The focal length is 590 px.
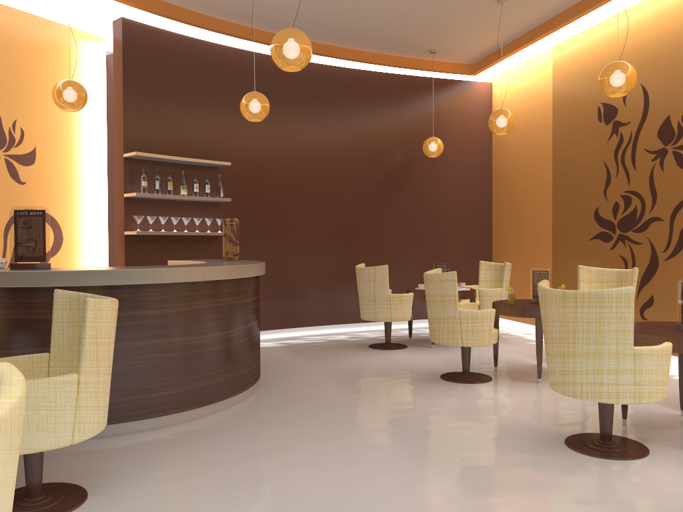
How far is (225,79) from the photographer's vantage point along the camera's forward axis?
24.7 ft

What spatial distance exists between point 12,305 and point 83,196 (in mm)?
3631

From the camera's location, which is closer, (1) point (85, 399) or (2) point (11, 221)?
(1) point (85, 399)

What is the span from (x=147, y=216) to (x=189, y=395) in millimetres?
3094

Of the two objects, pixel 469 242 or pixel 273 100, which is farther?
pixel 469 242

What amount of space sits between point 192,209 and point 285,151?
1592 millimetres

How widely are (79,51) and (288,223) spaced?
10.8 ft

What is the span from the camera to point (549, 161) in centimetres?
798

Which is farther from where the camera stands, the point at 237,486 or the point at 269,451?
the point at 269,451

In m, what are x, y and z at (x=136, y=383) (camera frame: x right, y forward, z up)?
(-1.36, 3.92, -0.85)

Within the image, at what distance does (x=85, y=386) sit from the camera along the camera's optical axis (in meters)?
2.70

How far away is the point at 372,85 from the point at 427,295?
4330 millimetres

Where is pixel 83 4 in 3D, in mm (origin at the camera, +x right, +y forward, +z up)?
(-2808, 6426, 2735)

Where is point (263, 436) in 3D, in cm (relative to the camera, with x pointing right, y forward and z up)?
(-51, 387, -118)

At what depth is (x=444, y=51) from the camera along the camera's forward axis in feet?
27.6

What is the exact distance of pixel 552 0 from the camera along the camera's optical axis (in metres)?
6.67

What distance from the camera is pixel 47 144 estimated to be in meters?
6.65

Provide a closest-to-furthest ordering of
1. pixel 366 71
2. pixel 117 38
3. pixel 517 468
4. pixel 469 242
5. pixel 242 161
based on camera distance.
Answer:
pixel 517 468, pixel 117 38, pixel 242 161, pixel 366 71, pixel 469 242

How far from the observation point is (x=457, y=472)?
10.7 feet

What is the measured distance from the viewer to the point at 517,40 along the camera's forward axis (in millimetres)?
7887

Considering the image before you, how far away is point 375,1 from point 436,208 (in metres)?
3.39

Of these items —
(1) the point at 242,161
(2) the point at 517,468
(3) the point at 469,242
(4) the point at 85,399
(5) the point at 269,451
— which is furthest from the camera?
(3) the point at 469,242

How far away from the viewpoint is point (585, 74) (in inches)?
287
